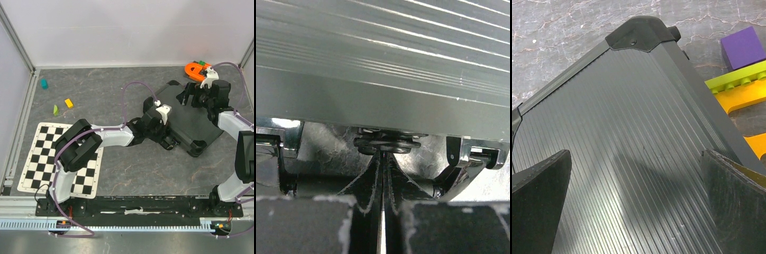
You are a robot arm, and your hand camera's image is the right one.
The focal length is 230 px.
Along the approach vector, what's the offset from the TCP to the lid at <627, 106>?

1.9 inches

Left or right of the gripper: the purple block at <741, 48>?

right

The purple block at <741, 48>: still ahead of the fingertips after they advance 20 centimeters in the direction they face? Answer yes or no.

no

